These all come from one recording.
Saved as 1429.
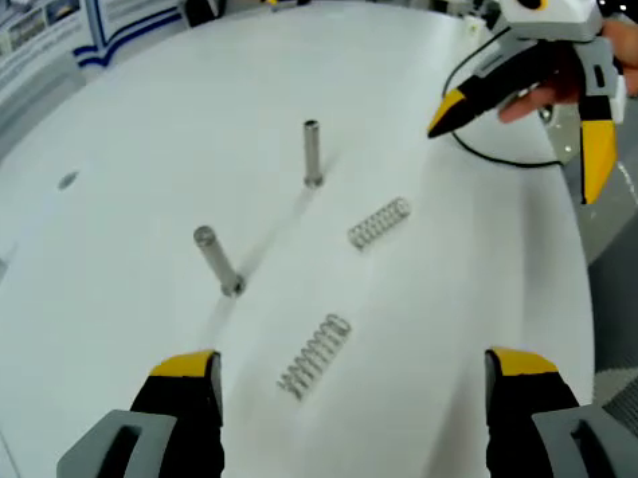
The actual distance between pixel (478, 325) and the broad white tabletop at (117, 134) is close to 49.0 centimetres.
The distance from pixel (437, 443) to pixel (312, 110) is 34.7 centimetres.
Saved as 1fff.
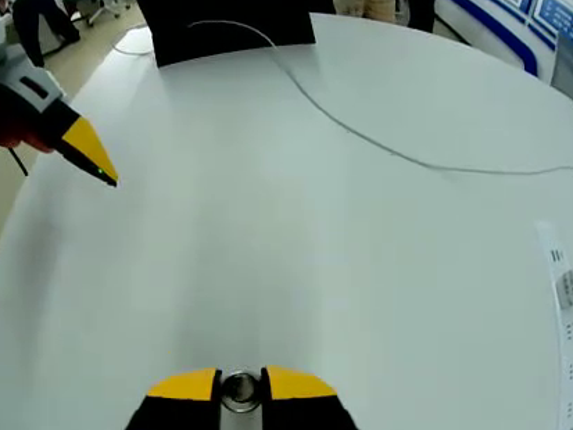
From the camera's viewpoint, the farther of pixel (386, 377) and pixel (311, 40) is pixel (311, 40).
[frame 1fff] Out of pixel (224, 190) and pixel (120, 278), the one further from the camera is pixel (224, 190).
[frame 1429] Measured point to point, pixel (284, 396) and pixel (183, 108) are 39.3 centimetres apart.
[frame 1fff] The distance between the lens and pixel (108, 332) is 16.3 centimetres.
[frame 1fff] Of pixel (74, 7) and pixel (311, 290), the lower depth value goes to pixel (311, 290).
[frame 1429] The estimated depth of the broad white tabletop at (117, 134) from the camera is 32.9 centimetres.
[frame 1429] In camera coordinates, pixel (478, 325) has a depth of 16.0 centimetres.
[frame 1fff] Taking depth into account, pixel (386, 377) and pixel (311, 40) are 41.8 centimetres apart.
